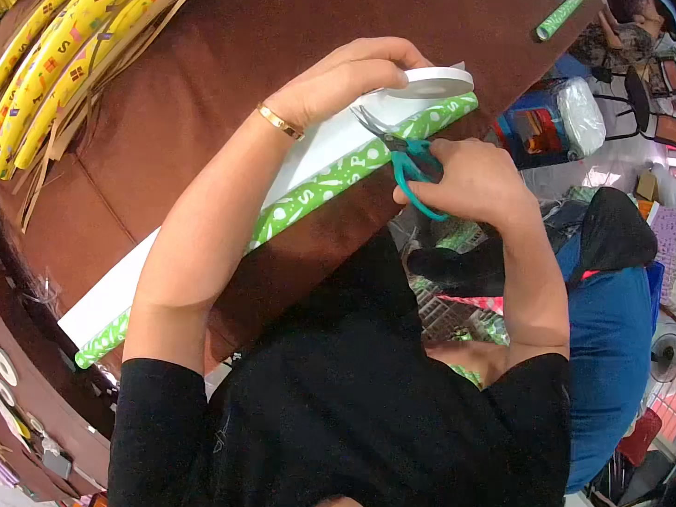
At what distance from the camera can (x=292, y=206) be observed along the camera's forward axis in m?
0.29

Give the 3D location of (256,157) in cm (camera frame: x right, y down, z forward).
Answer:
(-6.1, -7.4, 20.1)

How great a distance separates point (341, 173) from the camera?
0.29 metres

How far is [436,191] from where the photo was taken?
0.25 m

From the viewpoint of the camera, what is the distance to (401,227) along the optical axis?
3.772ft

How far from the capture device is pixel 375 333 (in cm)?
40.2

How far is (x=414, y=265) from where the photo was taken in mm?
1177

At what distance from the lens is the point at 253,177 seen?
209 mm

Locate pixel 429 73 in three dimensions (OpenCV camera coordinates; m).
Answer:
(0.074, -0.136, 0.179)

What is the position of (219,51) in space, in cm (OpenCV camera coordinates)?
(-13.7, -24.6, 25.8)

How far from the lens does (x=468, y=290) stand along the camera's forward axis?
123.9cm

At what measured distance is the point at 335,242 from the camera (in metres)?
0.33
